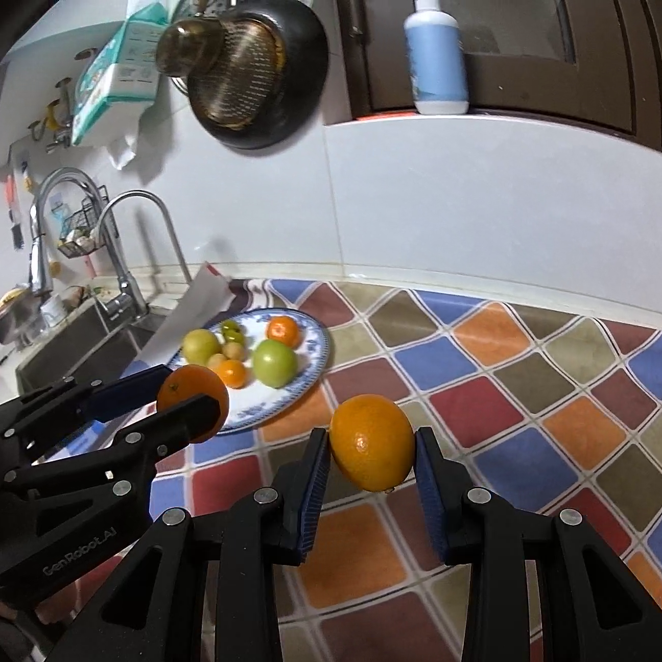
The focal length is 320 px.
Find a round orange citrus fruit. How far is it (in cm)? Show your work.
Position in the image: (283, 328)
Opposite edges: (268, 322), (300, 336)
Size in the image = sqrt((300 - 268)^2 + (336 - 322)^2) = 35 px
Actual size: about 4.1 cm
Distance from the camera = focal length * actual size / size in the image = 320 * 4.1 / 35 = 37.5 cm
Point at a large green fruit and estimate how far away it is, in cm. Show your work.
Position in the image: (274, 360)
Opposite edges: (264, 384), (283, 344)
Size in the image = sqrt((283 - 264)^2 + (384 - 344)^2) = 44 px
Actual size: about 4.4 cm
Distance from the camera = focal length * actual size / size in the image = 320 * 4.4 / 44 = 32.0 cm
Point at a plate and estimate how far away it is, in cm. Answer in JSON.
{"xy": [257, 402], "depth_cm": 29.5}
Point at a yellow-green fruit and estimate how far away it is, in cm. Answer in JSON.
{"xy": [201, 344], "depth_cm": 33.2}
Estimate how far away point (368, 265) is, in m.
0.395
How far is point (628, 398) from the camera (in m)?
0.247
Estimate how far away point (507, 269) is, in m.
0.326
